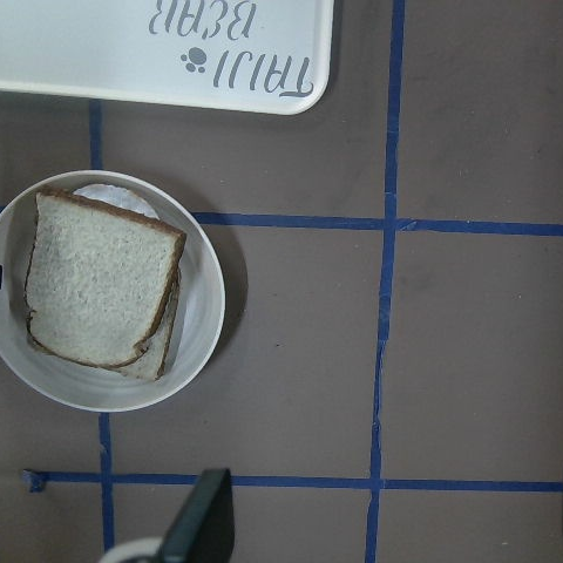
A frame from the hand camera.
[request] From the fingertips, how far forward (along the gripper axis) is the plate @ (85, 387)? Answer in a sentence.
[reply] Along where the gripper points, the separation between its tips and the plate @ (85, 387) is 0.303 m.
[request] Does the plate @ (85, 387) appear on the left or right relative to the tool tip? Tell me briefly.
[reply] The plate @ (85, 387) lies to the gripper's left.
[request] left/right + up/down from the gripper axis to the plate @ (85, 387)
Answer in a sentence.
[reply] Move the gripper 0.245 m to the left and 0.068 m down.
